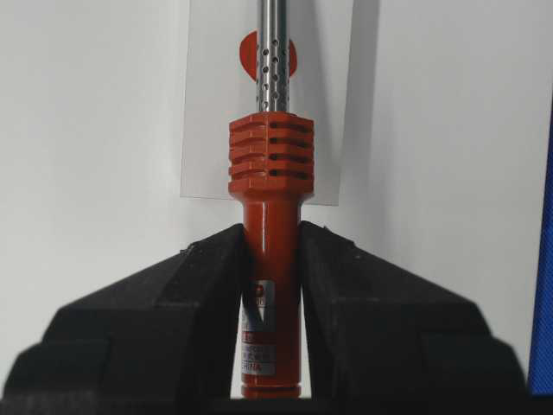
depth of the surface at (x=28, y=222)
I need it in centimetres. Digits only.
20.8
How far does the surface at (x=111, y=233) lie from the point of view of this shot? I need it in centimetres. Digits only.
20.8
Distance of the surface at (x=231, y=237) from the lens? I need it in centimetres. Digits only.
13.9
What's the distance to the surface at (x=548, y=252) from the camera position? I need it in centimetres. Digits only.
22.0
